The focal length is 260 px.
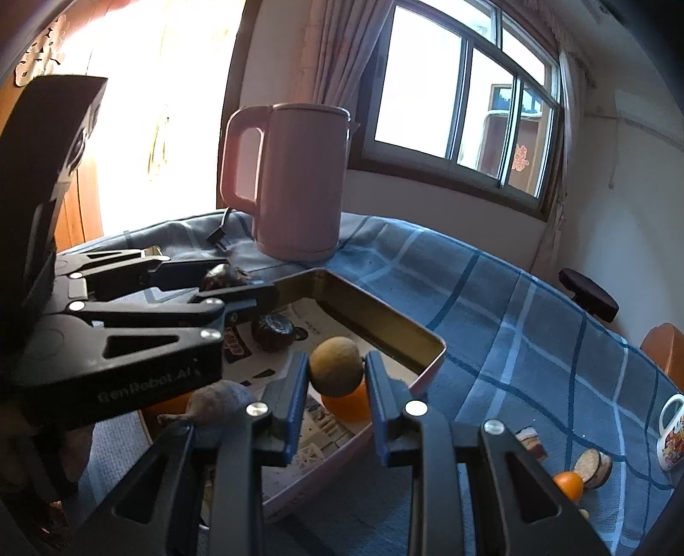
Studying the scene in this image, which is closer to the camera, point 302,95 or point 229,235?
point 229,235

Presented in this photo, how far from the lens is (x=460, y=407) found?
0.610 feet

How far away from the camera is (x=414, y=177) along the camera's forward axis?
3.825 feet

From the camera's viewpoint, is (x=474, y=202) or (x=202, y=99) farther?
(x=474, y=202)

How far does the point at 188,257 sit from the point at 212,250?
0.141 ft

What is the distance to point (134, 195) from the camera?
1035 millimetres

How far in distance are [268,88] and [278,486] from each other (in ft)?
3.73

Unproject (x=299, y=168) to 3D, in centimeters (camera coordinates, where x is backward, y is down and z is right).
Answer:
(-32.4, -16.8, -4.6)

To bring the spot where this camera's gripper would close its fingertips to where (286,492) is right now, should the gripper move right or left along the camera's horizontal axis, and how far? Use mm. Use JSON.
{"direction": "left", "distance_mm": 21}

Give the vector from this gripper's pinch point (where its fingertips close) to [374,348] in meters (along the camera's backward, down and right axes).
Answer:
(-0.105, 0.014, 0.036)

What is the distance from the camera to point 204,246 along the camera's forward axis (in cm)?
36.9

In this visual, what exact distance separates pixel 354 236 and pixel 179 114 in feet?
3.90

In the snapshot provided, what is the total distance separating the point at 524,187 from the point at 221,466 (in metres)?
2.37

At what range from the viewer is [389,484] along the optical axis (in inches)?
5.04

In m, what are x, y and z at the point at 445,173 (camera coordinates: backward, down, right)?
(-1.229, -0.648, 0.608)

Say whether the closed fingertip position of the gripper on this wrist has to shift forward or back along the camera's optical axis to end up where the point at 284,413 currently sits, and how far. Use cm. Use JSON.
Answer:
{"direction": "back", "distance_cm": 5.2}

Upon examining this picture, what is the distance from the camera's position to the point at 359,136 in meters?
0.98

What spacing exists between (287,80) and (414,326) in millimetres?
1049

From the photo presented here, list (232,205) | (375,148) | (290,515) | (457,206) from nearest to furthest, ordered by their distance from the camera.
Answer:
(290,515) → (232,205) → (375,148) → (457,206)

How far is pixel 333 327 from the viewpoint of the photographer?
0.26 meters

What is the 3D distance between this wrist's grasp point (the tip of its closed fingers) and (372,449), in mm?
75

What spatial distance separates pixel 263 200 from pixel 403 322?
0.27 meters

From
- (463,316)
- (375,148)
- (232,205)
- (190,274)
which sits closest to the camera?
(190,274)

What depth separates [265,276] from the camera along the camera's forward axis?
1.042 ft

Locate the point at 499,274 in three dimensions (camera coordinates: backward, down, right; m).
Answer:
(-0.330, -0.027, 0.243)

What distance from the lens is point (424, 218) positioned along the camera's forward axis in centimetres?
131.1
